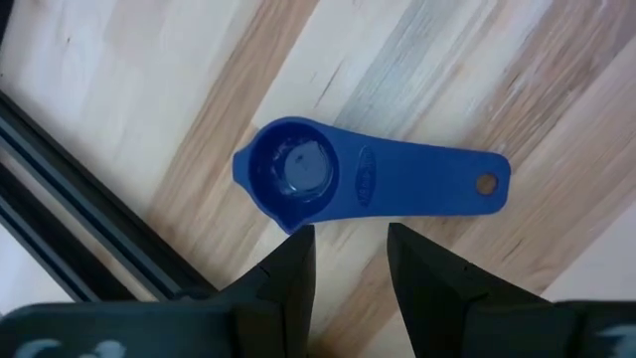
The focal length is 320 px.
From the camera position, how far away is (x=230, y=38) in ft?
0.625

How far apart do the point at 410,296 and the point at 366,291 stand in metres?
0.098

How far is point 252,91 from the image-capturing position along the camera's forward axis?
7.43 inches

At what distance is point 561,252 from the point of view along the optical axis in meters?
0.146

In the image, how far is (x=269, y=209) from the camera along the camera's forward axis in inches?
6.62

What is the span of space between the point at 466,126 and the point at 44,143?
0.285 m

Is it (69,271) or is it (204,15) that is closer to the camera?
(204,15)

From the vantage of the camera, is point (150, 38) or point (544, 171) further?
point (150, 38)

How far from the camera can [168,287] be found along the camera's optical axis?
0.199 meters

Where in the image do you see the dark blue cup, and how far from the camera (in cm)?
(299, 172), 17.7 cm

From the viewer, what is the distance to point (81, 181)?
0.223 metres

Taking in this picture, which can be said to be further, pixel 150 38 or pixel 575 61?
pixel 150 38

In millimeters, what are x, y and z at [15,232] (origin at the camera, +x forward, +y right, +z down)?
(245, -235, 38)

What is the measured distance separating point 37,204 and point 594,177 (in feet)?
1.196

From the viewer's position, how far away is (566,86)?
140mm

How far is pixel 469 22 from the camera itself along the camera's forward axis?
15.0cm

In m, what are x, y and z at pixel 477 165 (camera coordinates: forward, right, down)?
(0.146, 0.071, -0.008)

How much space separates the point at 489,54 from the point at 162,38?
0.193 m
